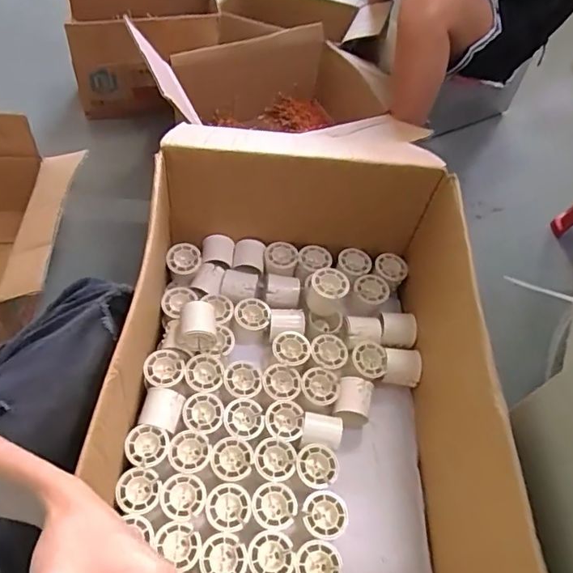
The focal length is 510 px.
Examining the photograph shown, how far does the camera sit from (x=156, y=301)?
77.5cm

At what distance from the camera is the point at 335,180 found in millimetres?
759

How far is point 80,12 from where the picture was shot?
1.324m

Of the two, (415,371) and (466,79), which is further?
(466,79)

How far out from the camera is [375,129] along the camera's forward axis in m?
1.137

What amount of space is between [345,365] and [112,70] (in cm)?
103.6

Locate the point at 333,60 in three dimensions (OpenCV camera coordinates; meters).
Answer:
(0.118, -0.579, 1.330)

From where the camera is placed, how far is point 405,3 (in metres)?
1.044

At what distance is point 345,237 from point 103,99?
3.061 feet

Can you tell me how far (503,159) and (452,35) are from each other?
1.359 feet

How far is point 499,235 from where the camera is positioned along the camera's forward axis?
1356 millimetres

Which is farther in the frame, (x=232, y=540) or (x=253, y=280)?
(x=253, y=280)

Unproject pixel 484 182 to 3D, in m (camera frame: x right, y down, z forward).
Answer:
(0.506, -0.267, 1.357)

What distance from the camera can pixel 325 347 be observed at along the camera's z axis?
75.0 centimetres

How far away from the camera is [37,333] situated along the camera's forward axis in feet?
2.035

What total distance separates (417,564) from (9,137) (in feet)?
3.421

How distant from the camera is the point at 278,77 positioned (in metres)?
1.343

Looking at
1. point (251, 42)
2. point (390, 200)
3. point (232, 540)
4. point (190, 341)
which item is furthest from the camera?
point (251, 42)

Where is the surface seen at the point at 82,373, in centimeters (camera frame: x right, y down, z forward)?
(-24.8, 10.6, 59.7)

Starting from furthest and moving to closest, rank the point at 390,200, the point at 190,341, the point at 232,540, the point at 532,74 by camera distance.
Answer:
the point at 532,74 > the point at 390,200 > the point at 190,341 > the point at 232,540

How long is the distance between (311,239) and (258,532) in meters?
0.452

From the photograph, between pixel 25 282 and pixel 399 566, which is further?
pixel 25 282

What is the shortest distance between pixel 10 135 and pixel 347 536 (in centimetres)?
95.9
